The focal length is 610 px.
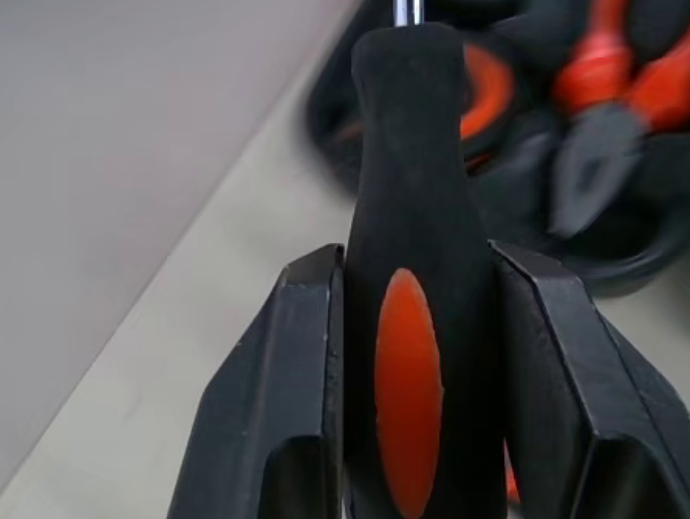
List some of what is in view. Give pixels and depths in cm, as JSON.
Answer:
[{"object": "black-and-orange screwdriver", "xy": [413, 371], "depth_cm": 7.6}]

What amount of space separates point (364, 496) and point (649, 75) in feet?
0.62

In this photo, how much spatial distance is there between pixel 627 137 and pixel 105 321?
0.20 metres

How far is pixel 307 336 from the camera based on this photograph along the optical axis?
68mm

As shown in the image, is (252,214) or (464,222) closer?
(464,222)

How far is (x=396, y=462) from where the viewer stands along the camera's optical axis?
3.04 inches

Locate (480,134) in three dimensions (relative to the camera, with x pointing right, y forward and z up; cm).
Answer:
(4.6, 20.6, 4.3)

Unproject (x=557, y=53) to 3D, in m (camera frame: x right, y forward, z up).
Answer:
(0.078, 0.218, 0.076)

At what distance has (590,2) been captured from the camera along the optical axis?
222 millimetres

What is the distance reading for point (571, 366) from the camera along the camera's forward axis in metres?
0.06

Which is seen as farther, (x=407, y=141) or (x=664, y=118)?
(x=664, y=118)

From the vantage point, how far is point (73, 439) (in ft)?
0.73

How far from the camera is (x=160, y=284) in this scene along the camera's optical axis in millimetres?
242

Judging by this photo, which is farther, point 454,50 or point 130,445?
point 130,445

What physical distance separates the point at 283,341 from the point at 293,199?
176 millimetres

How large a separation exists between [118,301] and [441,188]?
7.56 inches

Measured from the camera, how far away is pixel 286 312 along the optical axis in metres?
0.07

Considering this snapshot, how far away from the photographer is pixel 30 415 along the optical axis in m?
0.23
